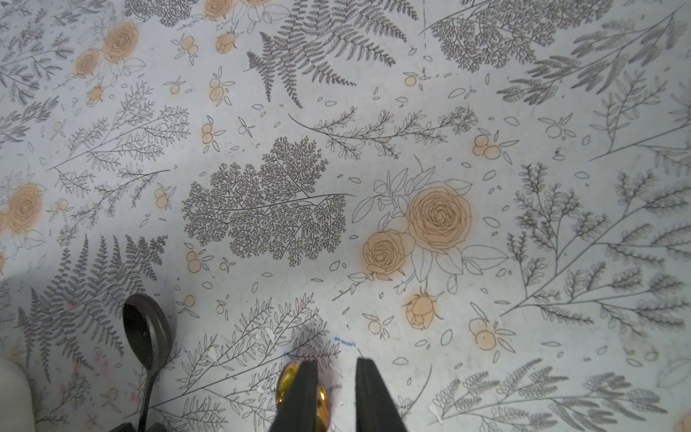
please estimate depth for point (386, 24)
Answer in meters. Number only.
0.208

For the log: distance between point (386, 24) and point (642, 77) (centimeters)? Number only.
16.0

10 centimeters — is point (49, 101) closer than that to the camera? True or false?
false

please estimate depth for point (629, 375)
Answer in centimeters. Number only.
14.9

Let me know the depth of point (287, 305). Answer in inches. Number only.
7.4

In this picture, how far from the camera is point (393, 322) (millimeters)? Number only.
173

